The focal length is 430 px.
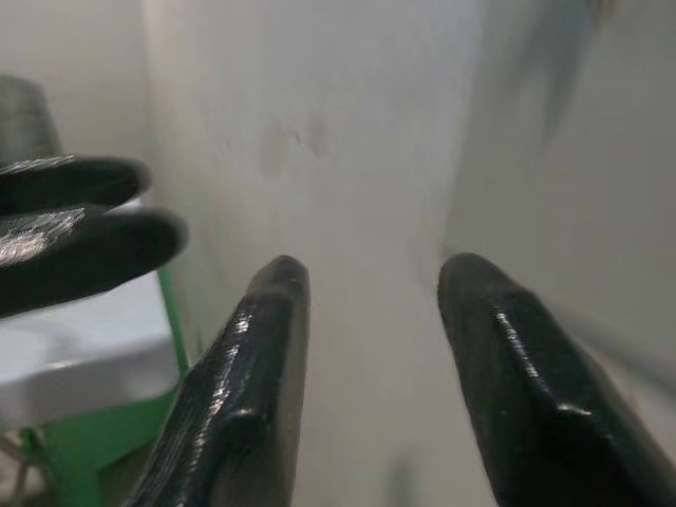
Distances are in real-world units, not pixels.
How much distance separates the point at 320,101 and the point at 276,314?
23.7 centimetres

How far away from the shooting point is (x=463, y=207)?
168 millimetres

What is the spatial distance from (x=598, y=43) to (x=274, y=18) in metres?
0.294

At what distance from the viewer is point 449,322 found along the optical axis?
0.317 feet

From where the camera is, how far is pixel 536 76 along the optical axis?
0.131m

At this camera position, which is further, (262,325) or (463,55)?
(463,55)

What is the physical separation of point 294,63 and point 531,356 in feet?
0.998

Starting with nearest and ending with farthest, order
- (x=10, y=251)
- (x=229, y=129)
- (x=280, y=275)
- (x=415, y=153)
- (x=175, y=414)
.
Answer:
(x=175, y=414), (x=280, y=275), (x=10, y=251), (x=415, y=153), (x=229, y=129)

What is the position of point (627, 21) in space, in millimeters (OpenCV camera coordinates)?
(72, -56, 105)

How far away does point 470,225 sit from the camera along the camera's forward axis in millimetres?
165

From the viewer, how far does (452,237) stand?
176mm

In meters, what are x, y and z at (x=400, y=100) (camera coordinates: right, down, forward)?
(0.029, -0.070, 0.200)

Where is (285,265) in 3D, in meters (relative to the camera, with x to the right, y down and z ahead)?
(-0.011, 0.003, 0.092)

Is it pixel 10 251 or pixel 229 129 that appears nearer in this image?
pixel 10 251

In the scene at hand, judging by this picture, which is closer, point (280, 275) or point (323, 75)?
point (280, 275)

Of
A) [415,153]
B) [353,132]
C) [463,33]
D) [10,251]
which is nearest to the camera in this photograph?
[10,251]

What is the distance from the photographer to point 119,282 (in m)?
0.123

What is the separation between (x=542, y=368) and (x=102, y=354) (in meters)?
0.299

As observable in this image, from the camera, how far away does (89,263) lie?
11.6cm

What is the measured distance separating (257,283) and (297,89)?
0.266m

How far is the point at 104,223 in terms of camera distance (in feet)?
0.385

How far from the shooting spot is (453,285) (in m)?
0.092

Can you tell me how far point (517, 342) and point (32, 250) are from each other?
115 millimetres
